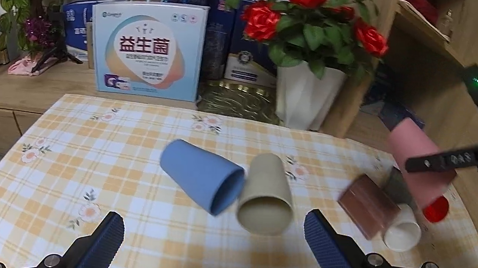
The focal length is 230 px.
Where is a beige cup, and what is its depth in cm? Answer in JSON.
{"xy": [267, 194], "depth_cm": 25.5}
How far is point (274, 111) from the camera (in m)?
0.617
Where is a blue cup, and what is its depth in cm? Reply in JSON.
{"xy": [199, 175], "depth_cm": 28.1}
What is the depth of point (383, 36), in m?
0.341
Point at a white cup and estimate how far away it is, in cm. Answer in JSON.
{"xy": [403, 232], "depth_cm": 27.7}
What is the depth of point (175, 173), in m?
0.308
